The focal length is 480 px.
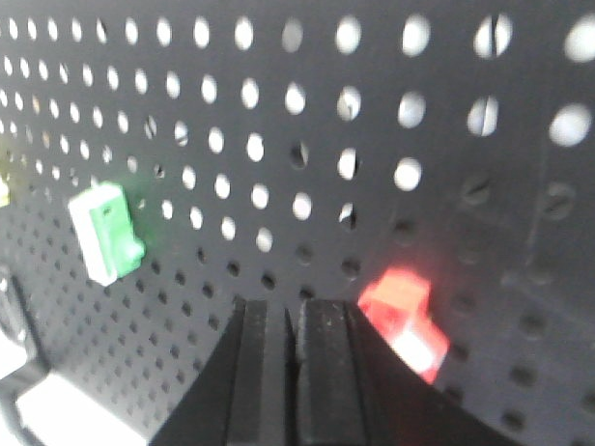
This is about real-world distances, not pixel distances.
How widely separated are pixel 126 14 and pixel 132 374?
0.662 feet

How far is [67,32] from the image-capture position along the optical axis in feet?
0.598

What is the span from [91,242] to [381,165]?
0.125 metres

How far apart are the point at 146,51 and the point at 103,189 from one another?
2.44 inches

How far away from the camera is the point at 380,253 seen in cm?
13.8

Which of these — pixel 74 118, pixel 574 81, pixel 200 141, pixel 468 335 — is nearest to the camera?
pixel 574 81

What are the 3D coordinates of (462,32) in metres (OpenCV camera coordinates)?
(0.035, -0.040, 0.100)

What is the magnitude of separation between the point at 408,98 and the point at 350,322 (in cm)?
5.4

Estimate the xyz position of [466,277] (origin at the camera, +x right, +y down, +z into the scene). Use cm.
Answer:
(4.4, 1.4, 12.7)

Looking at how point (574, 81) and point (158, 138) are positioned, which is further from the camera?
point (158, 138)

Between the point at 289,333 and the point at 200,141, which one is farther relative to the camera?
the point at 200,141

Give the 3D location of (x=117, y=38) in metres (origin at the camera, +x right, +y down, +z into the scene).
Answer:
(-0.063, -0.064, 0.165)

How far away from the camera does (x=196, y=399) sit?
7.9 cm

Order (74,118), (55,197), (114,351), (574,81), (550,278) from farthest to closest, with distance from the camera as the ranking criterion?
(114,351)
(55,197)
(74,118)
(550,278)
(574,81)

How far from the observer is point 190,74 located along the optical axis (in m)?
0.148

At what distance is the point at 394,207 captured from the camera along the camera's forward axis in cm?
12.9

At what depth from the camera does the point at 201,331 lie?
21.3 centimetres

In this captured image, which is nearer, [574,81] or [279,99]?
[574,81]

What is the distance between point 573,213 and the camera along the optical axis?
0.339 ft

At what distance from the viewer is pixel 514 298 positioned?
121 mm

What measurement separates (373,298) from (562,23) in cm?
7.6

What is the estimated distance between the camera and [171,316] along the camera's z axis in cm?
22.2

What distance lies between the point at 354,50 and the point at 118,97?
0.332 ft
